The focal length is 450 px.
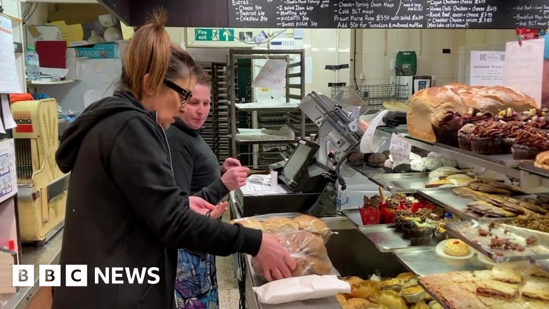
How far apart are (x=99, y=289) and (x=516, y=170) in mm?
1173

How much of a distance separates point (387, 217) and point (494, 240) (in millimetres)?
803

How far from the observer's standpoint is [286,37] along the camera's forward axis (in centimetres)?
562

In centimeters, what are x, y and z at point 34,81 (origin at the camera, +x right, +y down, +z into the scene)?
(-177, -54, 331)

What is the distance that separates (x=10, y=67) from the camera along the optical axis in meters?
2.04

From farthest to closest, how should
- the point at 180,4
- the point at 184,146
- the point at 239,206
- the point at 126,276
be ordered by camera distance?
the point at 180,4 > the point at 239,206 > the point at 184,146 > the point at 126,276

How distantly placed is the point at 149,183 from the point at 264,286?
21.2 inches

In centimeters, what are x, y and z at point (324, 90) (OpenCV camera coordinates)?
(66, -85, 596)

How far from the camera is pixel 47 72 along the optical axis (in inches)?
151

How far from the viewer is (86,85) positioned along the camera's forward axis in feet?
14.0

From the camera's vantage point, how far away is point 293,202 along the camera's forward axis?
2.28m

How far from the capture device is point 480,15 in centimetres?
367

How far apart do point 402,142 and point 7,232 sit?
1837 millimetres

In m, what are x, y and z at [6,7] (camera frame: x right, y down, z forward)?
(-1.34, -0.73, 2.25)

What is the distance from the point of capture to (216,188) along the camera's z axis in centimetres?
203

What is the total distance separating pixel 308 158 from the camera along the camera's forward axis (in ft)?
7.49

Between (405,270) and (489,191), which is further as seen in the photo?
(405,270)

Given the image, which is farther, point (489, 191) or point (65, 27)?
point (65, 27)

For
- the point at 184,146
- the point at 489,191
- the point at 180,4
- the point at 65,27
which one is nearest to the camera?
the point at 489,191

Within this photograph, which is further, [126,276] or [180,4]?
[180,4]

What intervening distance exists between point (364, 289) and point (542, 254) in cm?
96

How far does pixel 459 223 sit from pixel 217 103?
3.98 metres

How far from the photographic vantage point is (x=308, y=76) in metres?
5.84
